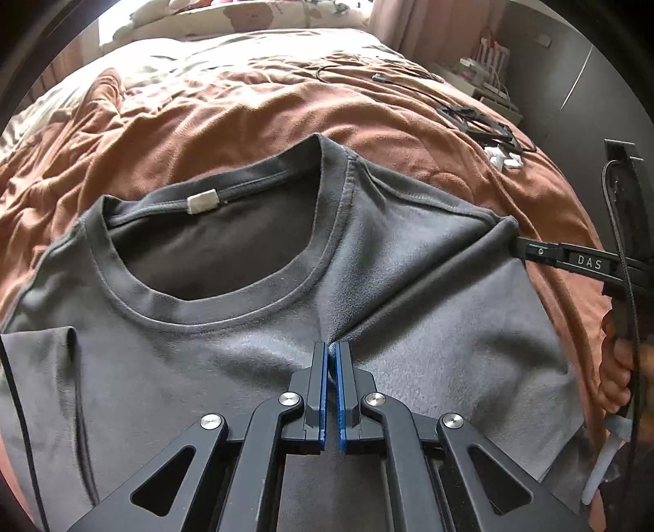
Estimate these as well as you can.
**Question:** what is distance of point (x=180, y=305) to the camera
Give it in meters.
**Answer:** 0.130 m

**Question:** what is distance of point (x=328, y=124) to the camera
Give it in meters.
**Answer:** 0.190 m

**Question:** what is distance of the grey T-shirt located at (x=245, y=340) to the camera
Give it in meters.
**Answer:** 0.128 m

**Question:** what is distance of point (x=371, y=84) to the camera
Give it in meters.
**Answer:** 0.274 m

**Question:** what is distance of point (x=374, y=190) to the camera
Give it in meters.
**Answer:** 0.168 m

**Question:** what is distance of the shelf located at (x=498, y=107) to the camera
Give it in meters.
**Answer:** 0.732 m

